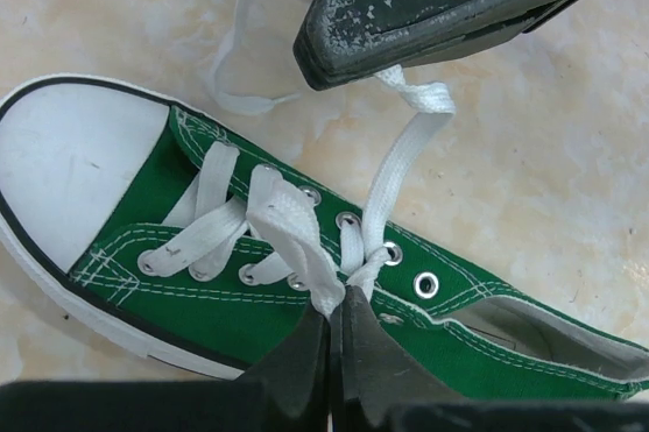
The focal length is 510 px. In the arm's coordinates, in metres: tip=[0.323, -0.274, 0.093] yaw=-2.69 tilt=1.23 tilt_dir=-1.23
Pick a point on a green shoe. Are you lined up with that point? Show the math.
Green shoe: pixel (99, 155)
Going straight down, the gripper lands at: (288, 335)
Offset right in the picture ≈ -0.077 m
Offset up in the picture ≈ 0.051 m
Picture right, in the arm's axes = (cos(yaw), sin(yaw)) = (cos(-2.69), sin(-2.69)) = (-0.900, -0.436)
Picture up, in the arm's axes = (-sin(yaw), cos(yaw)) = (0.436, -0.900)
Move = offset right × picture right + offset up × picture up = -0.077 × (-0.900, -0.436) + 0.051 × (0.436, -0.900) = (0.092, -0.012) m
New position = tip + move = (0.323, -0.274) + (0.092, -0.012) = (0.415, -0.286) m
Distance to move = √(0.092² + (-0.012)²) = 0.093 m
Lined up (within 0.02 m)? 0.093 ≥ 0.02, so no
